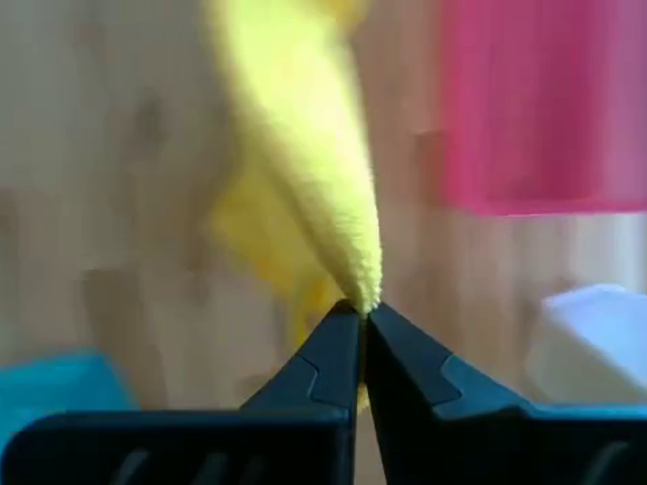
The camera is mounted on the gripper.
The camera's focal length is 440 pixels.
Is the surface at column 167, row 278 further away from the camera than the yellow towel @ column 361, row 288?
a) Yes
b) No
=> a
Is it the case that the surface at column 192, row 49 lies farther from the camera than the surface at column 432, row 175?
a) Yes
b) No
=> b
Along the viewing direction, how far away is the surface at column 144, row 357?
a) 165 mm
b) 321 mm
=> b
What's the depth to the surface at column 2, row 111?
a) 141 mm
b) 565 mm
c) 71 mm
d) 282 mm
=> d
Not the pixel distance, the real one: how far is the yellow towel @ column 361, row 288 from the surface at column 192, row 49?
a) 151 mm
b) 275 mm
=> b
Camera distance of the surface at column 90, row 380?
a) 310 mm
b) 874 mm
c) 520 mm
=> a
